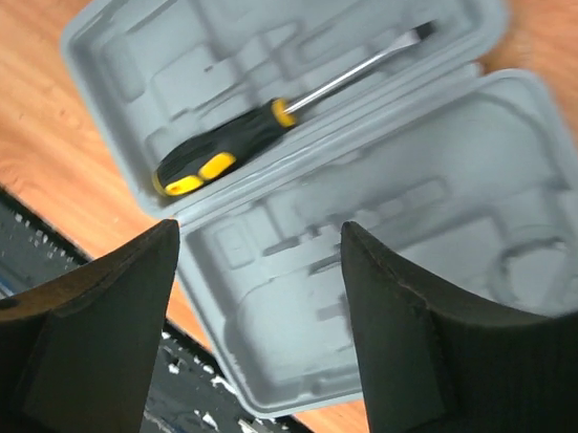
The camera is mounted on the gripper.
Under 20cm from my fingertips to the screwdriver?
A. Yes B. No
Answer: A
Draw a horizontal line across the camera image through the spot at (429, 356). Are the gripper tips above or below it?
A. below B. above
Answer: B
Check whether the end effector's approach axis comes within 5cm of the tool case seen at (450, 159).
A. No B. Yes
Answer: A
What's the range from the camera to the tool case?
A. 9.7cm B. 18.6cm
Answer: B
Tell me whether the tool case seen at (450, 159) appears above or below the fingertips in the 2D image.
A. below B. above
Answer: B
